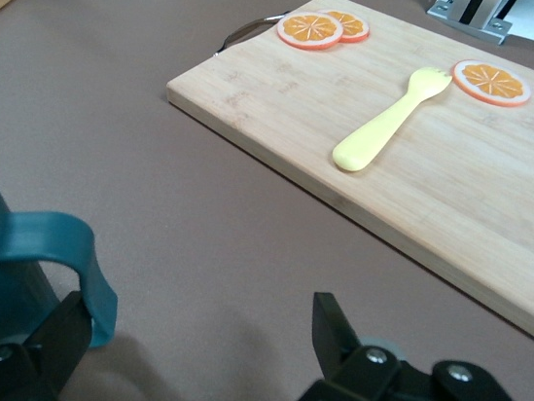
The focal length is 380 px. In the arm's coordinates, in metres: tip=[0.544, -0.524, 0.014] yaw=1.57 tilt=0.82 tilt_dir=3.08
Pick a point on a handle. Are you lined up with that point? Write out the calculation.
Handle: pixel (364, 143)
Going straight down, the gripper lands at: (201, 333)
Offset right in the image ~ 0.101 m
Offset up in the image ~ 0.110 m
Image right, in the arm's axes = (cos(yaw), sin(yaw)) = (cos(1.57), sin(1.57)) = (0.001, 1.000)
Image up, in the arm's axes = (-sin(yaw), cos(yaw)) = (-1.000, 0.001)
Move = offset right * image right + offset up * image up = 0.101 * (0.001, 1.000) + 0.110 * (-1.000, 0.001) = (-0.110, 0.101) m
Target = tip + move = (0.544, -0.524) + (-0.110, 0.101) = (0.434, -0.423) m
Length of the move = sqrt((-0.110)**2 + 0.101**2) = 0.149 m
Lined up (within 0.02 m)? 0.149 >= 0.02, so no
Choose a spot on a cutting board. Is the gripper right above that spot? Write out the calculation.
Cutting board: pixel (446, 194)
Going straight down, the gripper lands at: (201, 333)
Offset right in the image ~ 0.146 m
Offset up in the image ~ 0.075 m
Image right, in the arm's axes = (cos(yaw), sin(yaw)) = (cos(1.57), sin(1.57)) = (0.001, 1.000)
Image up, in the arm's axes = (-sin(yaw), cos(yaw)) = (-1.000, 0.001)
Move = offset right * image right + offset up * image up = 0.146 * (0.001, 1.000) + 0.075 * (-1.000, 0.001) = (-0.075, 0.146) m
Target = tip + move = (0.544, -0.524) + (-0.075, 0.146) = (0.469, -0.378) m
Length of the move = sqrt((-0.075)**2 + 0.146**2) = 0.164 m
Lined up (within 0.02 m)? 0.164 >= 0.02, so no
